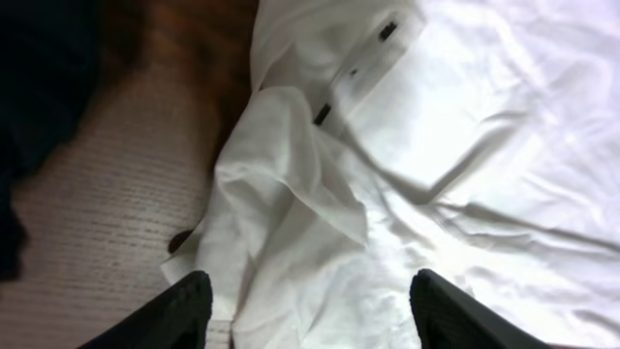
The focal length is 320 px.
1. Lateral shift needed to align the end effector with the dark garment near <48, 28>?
left: 6.9 cm
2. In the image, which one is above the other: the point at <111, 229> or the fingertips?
the point at <111, 229>
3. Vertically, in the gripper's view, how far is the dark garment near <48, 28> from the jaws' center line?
up: 7.1 cm
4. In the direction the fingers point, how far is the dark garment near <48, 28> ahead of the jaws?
2.1 cm
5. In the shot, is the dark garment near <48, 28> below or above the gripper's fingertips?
above
